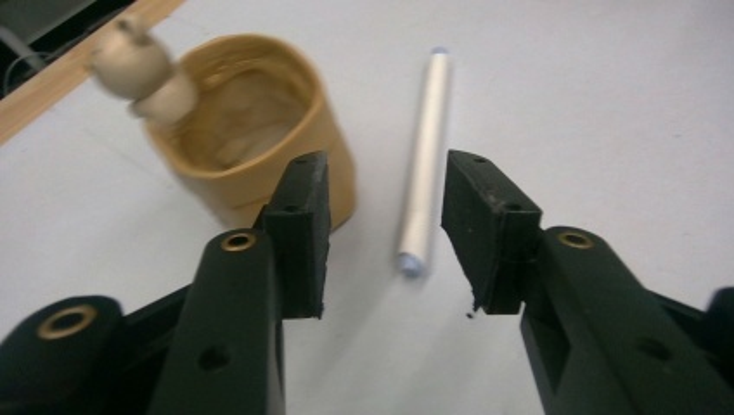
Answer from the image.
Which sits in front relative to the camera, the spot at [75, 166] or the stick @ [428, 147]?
The stick @ [428, 147]
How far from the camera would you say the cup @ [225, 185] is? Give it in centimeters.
About 12.4 cm
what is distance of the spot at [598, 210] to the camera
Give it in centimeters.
About 17.5 cm
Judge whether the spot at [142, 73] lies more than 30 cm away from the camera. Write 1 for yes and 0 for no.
0
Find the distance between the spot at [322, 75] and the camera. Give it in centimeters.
About 25.4 cm
